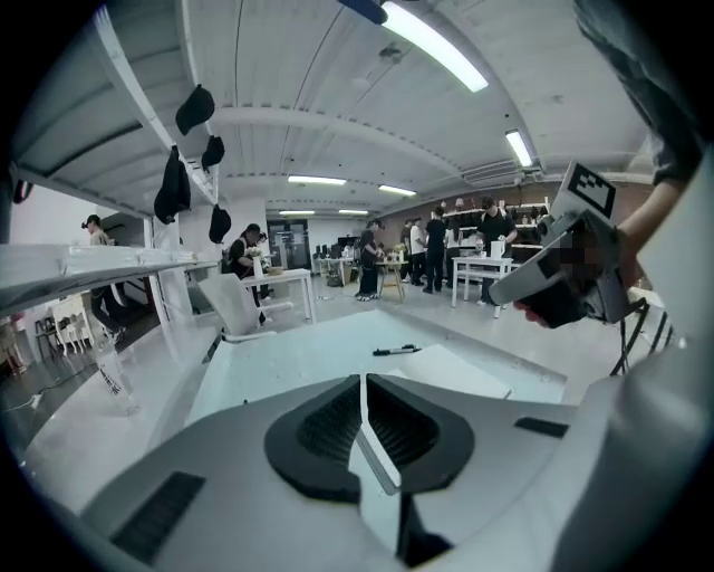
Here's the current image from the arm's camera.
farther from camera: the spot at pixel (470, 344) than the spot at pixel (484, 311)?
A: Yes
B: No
B: No
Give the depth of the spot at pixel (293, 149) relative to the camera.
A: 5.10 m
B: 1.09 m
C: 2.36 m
C: 2.36 m
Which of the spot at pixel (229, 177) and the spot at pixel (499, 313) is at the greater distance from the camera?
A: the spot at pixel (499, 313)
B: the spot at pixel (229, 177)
B: the spot at pixel (229, 177)
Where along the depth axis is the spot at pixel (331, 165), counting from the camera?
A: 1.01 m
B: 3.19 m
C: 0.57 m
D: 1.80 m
B: 3.19 m
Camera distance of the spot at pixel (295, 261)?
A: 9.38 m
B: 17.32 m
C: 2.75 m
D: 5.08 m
D: 5.08 m
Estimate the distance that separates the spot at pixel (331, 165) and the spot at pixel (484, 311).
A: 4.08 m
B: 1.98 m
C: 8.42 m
A: 4.08 m
